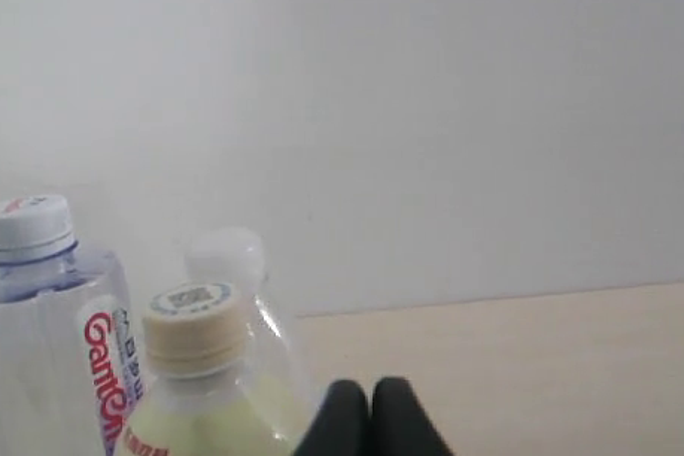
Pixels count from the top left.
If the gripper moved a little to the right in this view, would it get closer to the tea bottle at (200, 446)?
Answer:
No.
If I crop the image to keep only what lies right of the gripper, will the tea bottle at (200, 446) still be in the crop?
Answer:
No.
